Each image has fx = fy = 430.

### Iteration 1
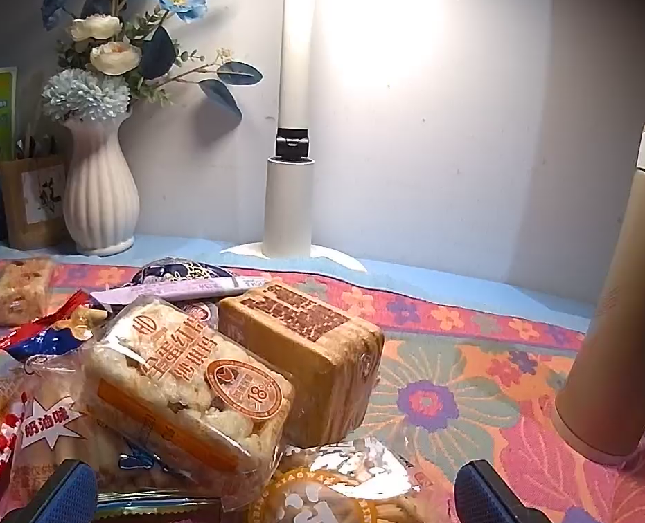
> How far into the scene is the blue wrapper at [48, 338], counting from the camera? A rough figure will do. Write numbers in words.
Nineteen centimetres
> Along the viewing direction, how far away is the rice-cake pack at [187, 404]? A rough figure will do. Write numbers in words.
Thirteen centimetres
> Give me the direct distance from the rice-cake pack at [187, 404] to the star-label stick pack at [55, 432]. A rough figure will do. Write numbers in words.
Six centimetres
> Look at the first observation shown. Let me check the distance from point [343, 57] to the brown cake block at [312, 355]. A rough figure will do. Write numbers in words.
Thirty-seven centimetres
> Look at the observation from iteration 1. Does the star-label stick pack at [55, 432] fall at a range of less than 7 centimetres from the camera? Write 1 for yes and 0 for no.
0

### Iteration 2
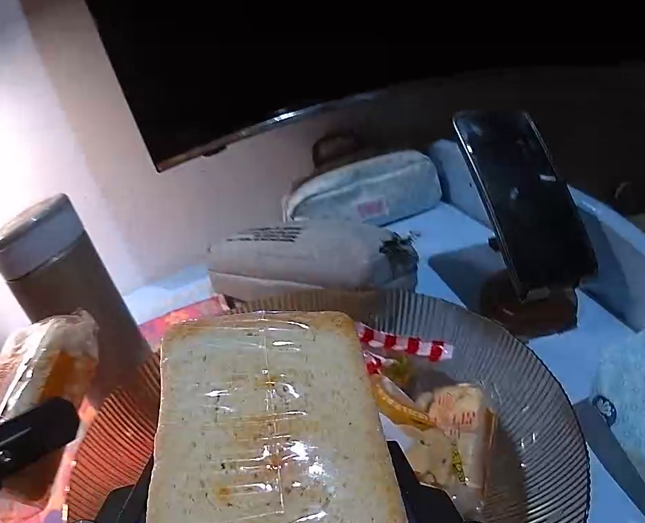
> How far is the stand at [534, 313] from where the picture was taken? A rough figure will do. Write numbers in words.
Thirty-three centimetres
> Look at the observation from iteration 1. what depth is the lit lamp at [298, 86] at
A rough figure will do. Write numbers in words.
Thirty-eight centimetres
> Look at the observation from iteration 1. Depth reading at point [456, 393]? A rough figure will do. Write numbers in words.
Twenty-six centimetres

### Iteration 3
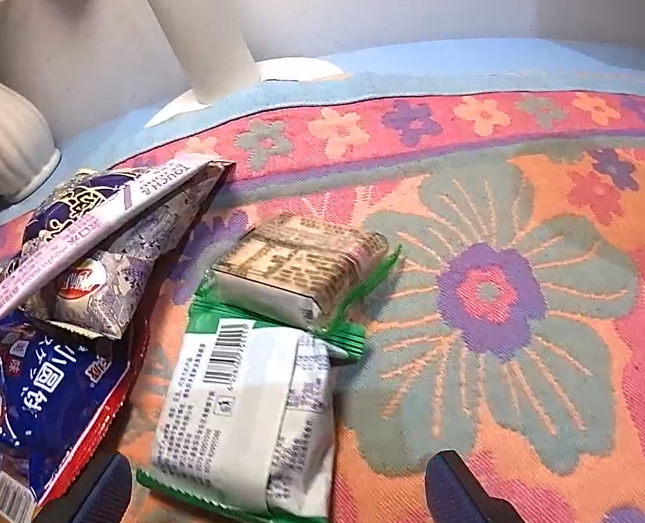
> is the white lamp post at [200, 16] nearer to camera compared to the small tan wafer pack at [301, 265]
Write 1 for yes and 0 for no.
0
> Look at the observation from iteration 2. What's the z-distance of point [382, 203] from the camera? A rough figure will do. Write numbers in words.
Fifty-one centimetres

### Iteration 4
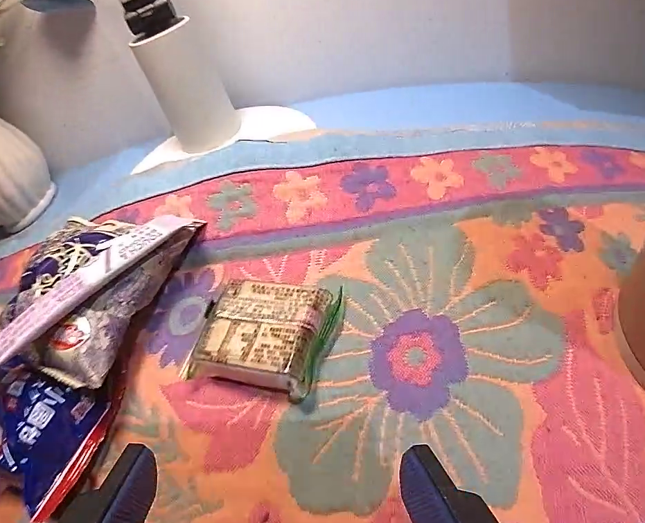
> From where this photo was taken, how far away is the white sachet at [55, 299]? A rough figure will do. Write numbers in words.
Seventeen centimetres
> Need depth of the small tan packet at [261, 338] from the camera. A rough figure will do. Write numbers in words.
Seventeen centimetres
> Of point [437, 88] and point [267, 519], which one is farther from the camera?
Point [437, 88]
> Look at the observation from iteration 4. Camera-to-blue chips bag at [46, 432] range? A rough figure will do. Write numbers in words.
Fifteen centimetres

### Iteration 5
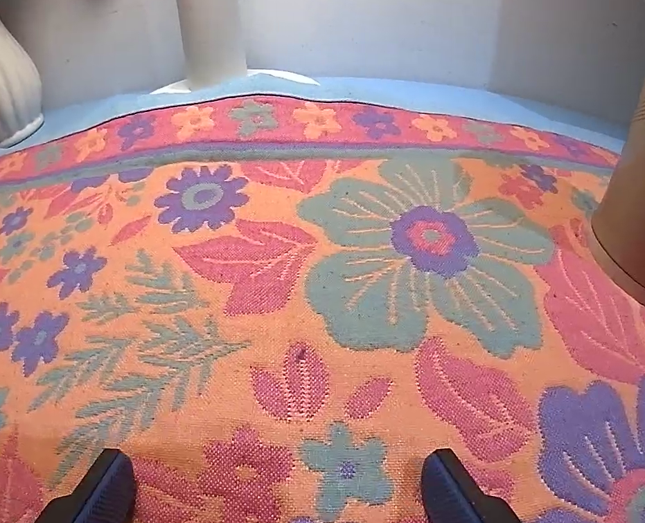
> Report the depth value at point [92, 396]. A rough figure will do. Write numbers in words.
Thirteen centimetres
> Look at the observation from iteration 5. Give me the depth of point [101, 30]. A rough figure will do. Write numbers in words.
Thirty-four centimetres
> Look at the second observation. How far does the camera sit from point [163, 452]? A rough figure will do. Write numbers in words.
Eight centimetres
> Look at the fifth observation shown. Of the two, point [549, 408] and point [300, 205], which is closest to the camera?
Point [549, 408]
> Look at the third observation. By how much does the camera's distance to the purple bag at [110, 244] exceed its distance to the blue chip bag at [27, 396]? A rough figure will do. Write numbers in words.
Four centimetres
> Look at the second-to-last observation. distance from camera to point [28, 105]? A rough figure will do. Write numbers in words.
Thirty-five centimetres
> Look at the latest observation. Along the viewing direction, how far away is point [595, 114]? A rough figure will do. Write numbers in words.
Thirty-nine centimetres
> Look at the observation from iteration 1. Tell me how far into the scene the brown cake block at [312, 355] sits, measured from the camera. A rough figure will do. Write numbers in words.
Seventeen centimetres
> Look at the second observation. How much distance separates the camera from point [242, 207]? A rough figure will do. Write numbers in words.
Fifty-seven centimetres
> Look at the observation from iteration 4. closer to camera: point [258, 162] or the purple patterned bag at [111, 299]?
The purple patterned bag at [111, 299]
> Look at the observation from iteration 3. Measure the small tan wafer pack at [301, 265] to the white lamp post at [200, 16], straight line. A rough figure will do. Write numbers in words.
Twenty centimetres
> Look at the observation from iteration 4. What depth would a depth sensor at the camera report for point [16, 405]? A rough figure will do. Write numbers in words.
Fifteen centimetres
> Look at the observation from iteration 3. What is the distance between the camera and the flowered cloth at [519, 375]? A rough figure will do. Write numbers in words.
Twelve centimetres
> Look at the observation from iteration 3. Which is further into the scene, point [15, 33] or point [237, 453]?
Point [15, 33]
